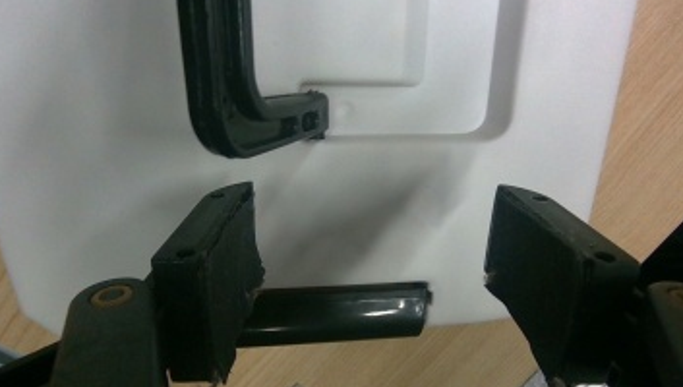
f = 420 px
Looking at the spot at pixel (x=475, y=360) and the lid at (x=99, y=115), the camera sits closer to the lid at (x=99, y=115).
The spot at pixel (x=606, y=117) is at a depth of 124 mm.
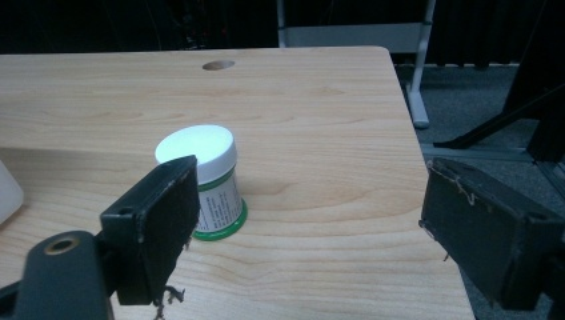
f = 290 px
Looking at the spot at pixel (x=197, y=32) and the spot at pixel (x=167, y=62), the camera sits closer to the spot at pixel (x=167, y=62).
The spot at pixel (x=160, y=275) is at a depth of 70 mm.
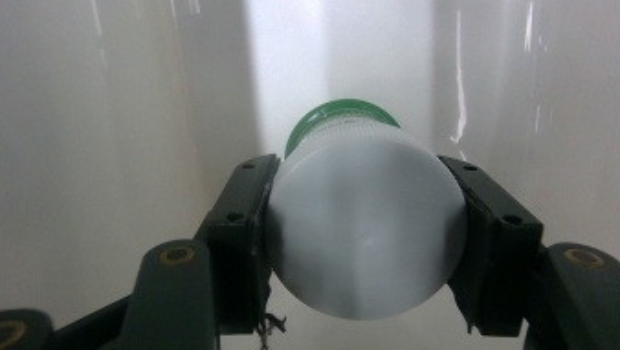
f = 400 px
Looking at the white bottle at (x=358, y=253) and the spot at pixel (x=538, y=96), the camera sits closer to the white bottle at (x=358, y=253).
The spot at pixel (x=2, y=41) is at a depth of 169 mm.
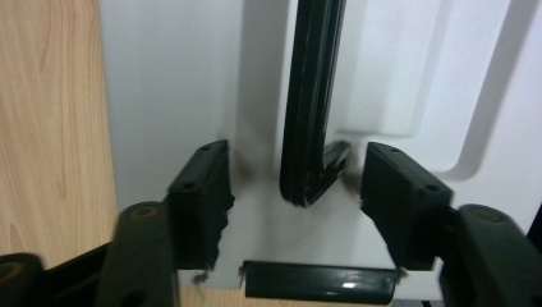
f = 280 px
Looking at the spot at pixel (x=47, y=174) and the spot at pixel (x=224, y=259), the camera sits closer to the spot at pixel (x=224, y=259).
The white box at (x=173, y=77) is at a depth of 109 mm.
